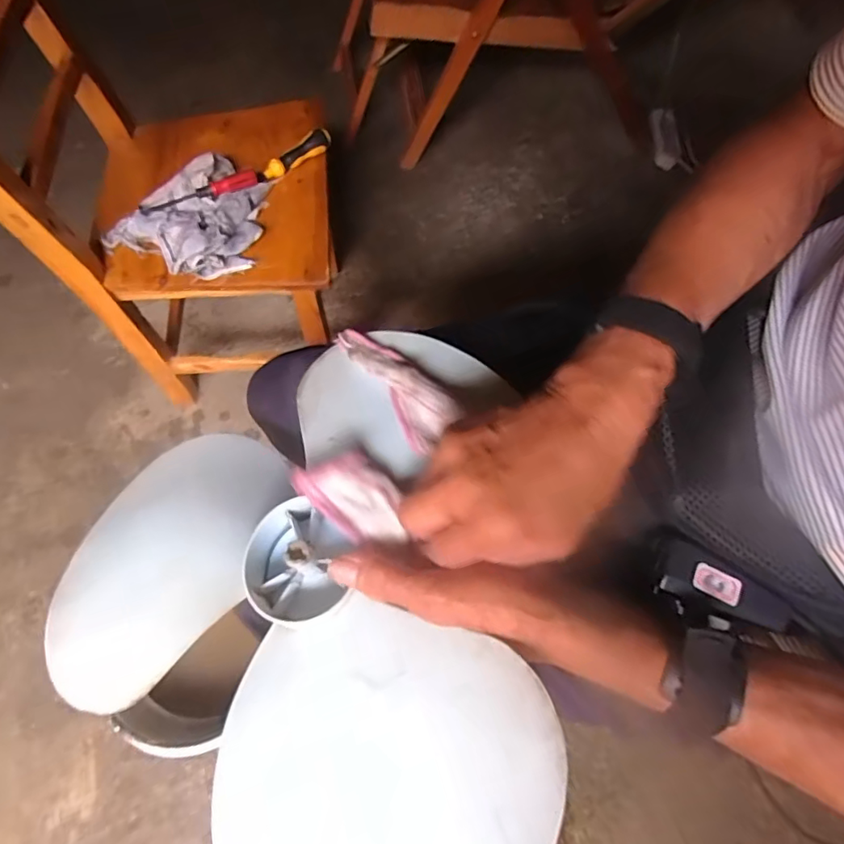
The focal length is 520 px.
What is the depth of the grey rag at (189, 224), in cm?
68.3
